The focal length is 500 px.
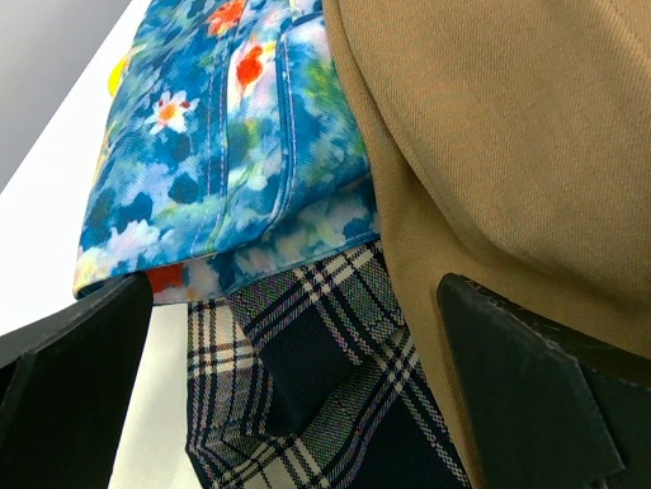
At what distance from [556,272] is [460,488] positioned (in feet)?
0.225

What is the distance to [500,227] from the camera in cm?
11.3

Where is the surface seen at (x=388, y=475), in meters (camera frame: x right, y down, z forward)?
(0.019, 0.069, 0.151)

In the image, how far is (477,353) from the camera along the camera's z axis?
127 millimetres

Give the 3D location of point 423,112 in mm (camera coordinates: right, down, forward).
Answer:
(22, -30, 112)

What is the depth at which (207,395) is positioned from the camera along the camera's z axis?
0.608ft

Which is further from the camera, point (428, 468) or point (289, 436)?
point (289, 436)

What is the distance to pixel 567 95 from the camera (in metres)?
0.100

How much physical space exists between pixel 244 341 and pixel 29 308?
0.144 m

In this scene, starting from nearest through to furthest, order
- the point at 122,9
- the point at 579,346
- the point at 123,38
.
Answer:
the point at 579,346 → the point at 123,38 → the point at 122,9

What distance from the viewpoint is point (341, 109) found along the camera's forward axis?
0.403 ft

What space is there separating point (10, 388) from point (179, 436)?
0.455ft

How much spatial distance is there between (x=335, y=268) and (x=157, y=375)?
11.4 cm

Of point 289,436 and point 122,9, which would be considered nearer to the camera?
point 289,436

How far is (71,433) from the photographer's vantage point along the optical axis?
0.329 ft

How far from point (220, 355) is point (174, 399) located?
4.4 centimetres

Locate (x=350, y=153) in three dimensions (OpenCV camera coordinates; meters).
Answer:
(0.006, -0.023, 0.123)

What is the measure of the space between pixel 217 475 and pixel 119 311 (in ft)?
0.263

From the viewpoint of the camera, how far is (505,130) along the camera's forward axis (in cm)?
11.0

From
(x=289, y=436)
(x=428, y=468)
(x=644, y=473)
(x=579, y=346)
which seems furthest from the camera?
(x=289, y=436)

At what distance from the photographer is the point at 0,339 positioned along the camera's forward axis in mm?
95

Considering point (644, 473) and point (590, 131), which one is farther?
point (590, 131)

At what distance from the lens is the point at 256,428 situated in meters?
0.175
